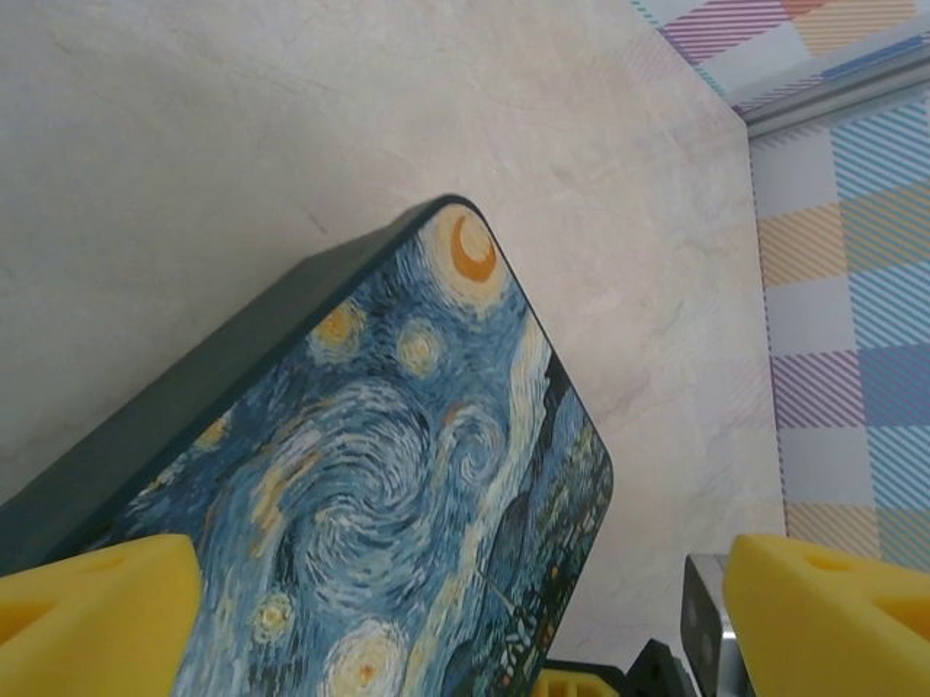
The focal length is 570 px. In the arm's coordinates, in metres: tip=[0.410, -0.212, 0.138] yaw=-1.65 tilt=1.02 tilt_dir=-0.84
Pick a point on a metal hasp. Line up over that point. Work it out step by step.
Metal hasp: at (708, 638)
Going straight down, the gripper lands at: (312, 545)
Offset right in the picture ≈ 0.136 m
Offset up in the picture ≈ -0.040 m
Picture right, in the arm's axes = (cos(yaw), sin(yaw)) = (cos(-1.65), sin(-1.65)) = (-0.079, -0.997)
Picture up, in the arm's axes = (-sin(yaw), cos(yaw)) = (0.997, -0.079)
Move = offset right * picture right + offset up * picture up = 0.136 * (-0.079, -0.997) + (-0.040) * (0.997, -0.079) = (-0.051, -0.132) m
Goal = tip + move = (0.410, -0.212) + (-0.051, -0.132) = (0.359, -0.344) m
Length of the move = sqrt((-0.051)^2 + (-0.132)^2) = 0.142 m
Already lined up (within 0.02 m)? 0.142 >= 0.02, so no
